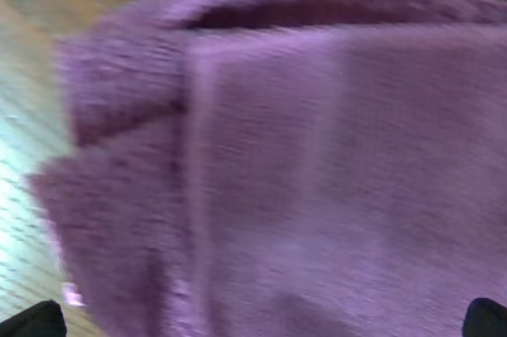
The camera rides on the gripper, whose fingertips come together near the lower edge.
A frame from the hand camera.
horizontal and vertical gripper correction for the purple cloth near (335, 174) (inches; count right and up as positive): 1.0, 0.7
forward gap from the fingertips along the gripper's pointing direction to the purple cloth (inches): 2.0
